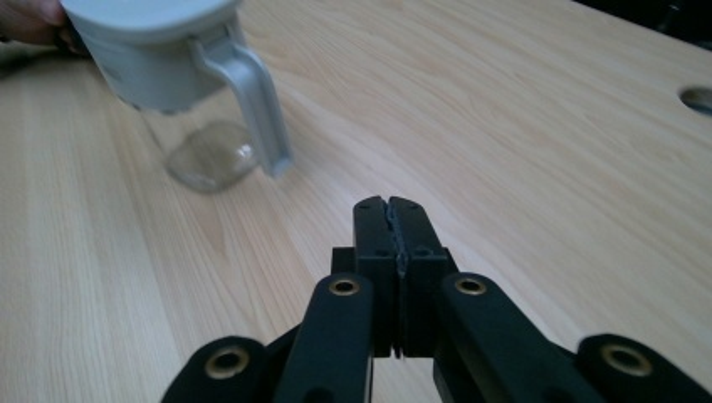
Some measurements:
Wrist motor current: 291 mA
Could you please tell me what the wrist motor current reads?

291 mA

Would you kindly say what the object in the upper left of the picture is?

A clear jug with a grey top

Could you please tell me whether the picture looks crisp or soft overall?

Somewhat soft and blurry

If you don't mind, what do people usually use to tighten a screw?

A screwdriver

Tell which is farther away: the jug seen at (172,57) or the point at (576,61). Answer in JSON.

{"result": "point at (576,61)"}

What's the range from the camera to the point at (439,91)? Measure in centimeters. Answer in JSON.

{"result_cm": 32.7}

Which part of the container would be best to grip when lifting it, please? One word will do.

Handle

